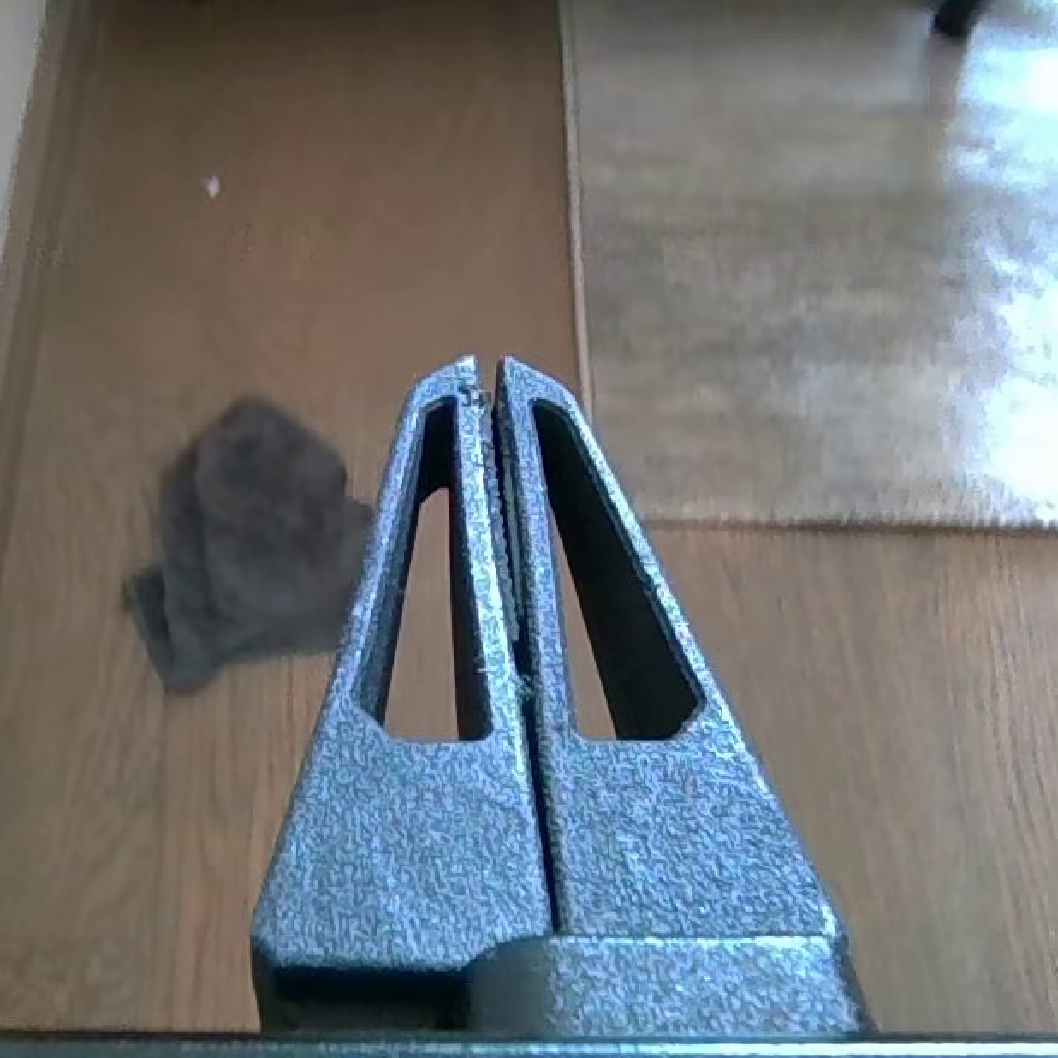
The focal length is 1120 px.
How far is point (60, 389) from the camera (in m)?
0.80
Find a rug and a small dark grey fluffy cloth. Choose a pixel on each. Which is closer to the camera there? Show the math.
Rug: pixel (1041, 276), depth ≈ 84.6 cm
Small dark grey fluffy cloth: pixel (264, 524), depth ≈ 76.2 cm
Comparison: 76.2 < 84.6
Closer: small dark grey fluffy cloth
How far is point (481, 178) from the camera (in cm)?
87.7
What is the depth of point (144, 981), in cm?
64.9
